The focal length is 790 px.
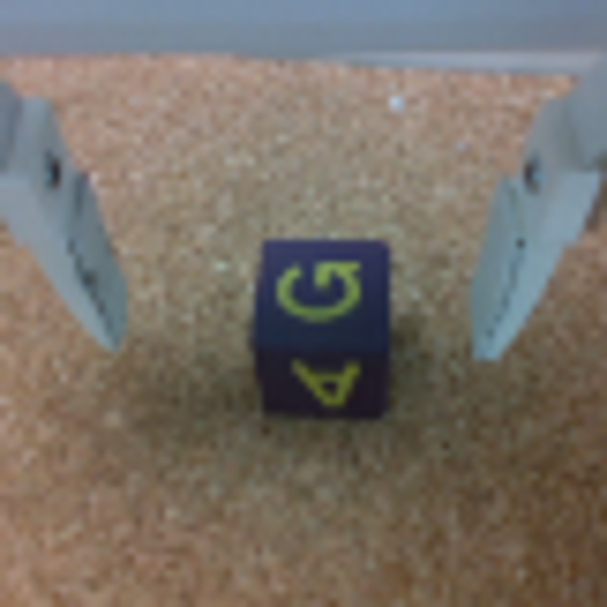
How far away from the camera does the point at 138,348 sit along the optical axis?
23.0 centimetres

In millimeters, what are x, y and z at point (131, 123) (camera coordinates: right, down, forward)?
(-62, -65, 289)

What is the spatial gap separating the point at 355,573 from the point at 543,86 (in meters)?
0.191

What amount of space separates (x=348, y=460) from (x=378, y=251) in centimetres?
5.5

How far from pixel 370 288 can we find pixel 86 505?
0.091 m

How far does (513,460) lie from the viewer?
0.202 meters

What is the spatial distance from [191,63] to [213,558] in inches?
7.64

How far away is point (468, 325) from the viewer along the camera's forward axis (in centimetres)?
22.8

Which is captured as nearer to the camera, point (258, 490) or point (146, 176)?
point (258, 490)

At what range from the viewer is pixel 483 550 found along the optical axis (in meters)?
0.189

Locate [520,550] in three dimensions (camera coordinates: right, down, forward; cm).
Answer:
(5.2, 5.9, 18.8)

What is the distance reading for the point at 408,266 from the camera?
24.3cm

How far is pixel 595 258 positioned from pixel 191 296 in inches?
4.87

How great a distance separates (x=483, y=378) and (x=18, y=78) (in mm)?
213

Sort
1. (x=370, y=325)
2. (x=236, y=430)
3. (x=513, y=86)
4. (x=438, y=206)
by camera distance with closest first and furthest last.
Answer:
(x=370, y=325)
(x=236, y=430)
(x=438, y=206)
(x=513, y=86)

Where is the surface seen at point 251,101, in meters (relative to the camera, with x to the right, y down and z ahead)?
(-0.019, -0.075, 0.292)

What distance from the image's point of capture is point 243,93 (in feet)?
0.968

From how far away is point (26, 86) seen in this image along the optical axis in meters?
0.307

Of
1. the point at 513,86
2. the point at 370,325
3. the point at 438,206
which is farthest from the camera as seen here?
the point at 513,86

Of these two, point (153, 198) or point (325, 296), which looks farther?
point (153, 198)

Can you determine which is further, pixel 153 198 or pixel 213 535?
pixel 153 198

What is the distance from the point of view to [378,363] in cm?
18.9

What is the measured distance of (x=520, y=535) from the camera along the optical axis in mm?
191
